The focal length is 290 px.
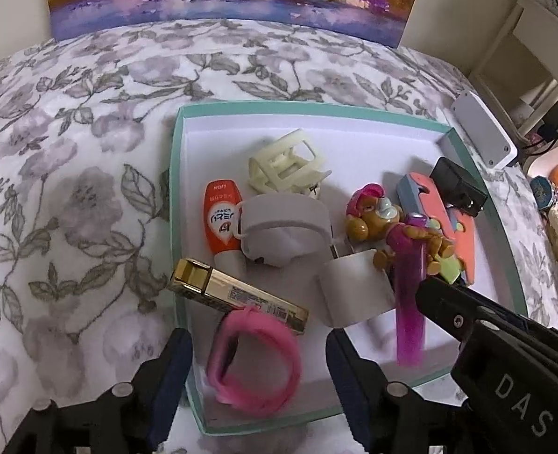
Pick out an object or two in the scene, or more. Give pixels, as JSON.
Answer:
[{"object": "pink band", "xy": [253, 365]}]

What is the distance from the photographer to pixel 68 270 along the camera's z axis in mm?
165

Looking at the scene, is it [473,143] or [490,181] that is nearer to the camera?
[490,181]

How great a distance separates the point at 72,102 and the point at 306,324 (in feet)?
1.06

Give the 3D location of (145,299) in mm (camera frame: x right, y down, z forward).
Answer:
(-87, 46, 169)

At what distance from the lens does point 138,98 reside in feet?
0.81

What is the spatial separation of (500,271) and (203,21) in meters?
0.50

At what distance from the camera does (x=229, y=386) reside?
0.14 meters

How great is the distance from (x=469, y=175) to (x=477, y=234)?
0.204 feet

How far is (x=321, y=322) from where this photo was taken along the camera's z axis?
7.13 inches

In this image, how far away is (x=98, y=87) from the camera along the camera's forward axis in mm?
245

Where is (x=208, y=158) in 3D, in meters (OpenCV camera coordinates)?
(-0.056, -0.056, 0.223)

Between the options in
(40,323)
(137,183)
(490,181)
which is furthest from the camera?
(490,181)

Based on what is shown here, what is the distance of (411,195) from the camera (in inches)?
8.54

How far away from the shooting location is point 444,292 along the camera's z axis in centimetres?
11.4

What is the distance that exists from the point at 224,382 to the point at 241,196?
0.428 feet

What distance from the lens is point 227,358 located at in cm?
14.0

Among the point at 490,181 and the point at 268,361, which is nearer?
the point at 268,361
